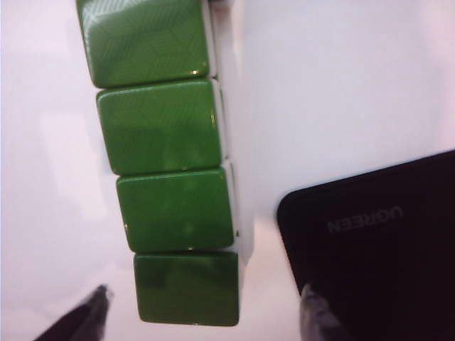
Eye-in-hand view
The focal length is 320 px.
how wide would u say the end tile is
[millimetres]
About 42 mm
